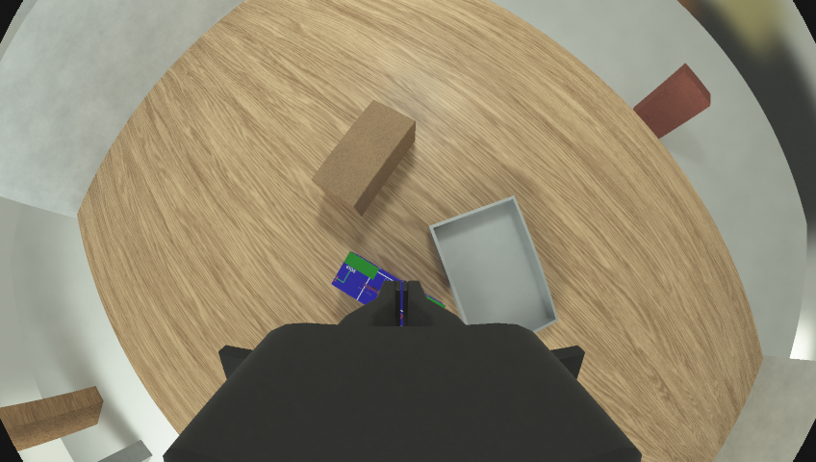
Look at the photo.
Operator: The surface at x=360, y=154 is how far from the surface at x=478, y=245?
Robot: Approximately 0.17 m
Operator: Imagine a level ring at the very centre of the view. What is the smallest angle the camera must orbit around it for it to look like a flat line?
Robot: Approximately 81 degrees
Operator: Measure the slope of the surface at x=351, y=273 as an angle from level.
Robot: Approximately 0 degrees
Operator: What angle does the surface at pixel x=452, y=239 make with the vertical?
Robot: Approximately 90 degrees
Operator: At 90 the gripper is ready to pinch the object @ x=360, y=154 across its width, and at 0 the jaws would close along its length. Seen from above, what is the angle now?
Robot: Approximately 57 degrees
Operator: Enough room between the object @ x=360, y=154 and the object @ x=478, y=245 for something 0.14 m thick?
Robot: No
